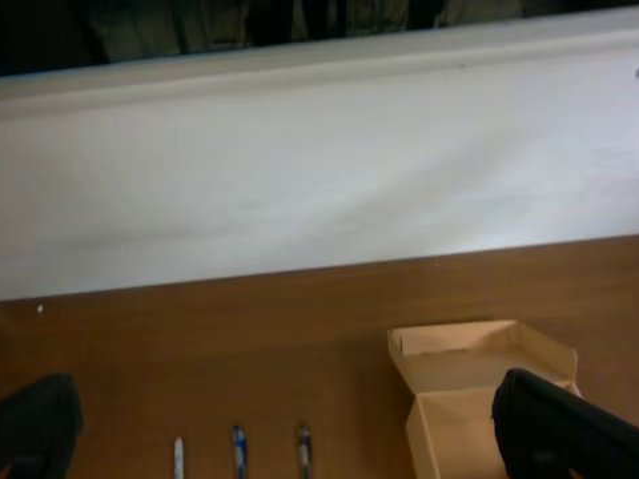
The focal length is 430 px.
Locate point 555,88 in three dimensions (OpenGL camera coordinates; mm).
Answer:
(307, 197, -579)

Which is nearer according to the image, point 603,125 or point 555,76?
point 555,76

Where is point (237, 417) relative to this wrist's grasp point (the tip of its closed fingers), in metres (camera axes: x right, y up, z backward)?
(-0.111, -0.222, -0.519)

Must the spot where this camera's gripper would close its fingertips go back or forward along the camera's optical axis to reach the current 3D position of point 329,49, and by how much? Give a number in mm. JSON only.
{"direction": "forward", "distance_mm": 422}

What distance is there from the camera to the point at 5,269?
0.70 metres

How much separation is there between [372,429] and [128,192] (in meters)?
0.48

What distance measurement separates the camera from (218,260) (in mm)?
751

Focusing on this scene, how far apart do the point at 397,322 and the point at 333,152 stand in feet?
0.98

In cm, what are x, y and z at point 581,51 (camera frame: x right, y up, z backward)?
(32.0, 23.1, -54.6)

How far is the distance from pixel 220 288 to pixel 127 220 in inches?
8.02

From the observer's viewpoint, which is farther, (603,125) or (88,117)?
(603,125)

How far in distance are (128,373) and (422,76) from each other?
60.8 cm

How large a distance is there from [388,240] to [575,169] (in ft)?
1.01

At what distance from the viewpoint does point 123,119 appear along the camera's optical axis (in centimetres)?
53.1

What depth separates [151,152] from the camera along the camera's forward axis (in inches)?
22.55

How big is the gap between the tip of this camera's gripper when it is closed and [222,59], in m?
0.49

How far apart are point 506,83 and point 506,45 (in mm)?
50

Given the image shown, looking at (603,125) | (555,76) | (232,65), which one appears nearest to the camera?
(232,65)

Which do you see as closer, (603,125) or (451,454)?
(451,454)

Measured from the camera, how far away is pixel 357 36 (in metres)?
0.52

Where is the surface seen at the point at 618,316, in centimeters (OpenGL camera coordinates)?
(47.8, -12.3, -71.7)

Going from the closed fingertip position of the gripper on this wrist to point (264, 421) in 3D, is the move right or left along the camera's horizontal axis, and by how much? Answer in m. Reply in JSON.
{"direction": "left", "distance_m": 0.072}

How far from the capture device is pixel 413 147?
62.1cm

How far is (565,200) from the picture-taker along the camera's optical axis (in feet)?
2.44

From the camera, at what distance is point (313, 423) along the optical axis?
60.7 centimetres

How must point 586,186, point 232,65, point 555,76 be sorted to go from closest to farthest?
point 232,65, point 555,76, point 586,186

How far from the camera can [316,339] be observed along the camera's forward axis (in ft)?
2.29
